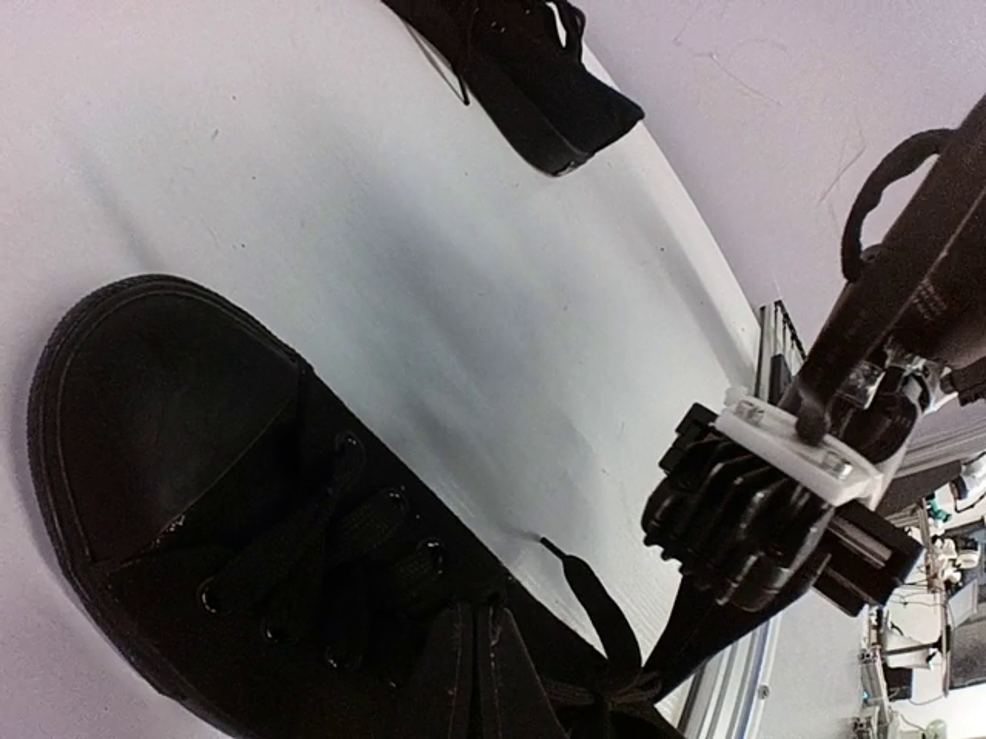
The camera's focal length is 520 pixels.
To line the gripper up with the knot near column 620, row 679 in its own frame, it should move 4.0 centimetres right and 5.2 centimetres down.
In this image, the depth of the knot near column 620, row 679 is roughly 12.9 centimetres.
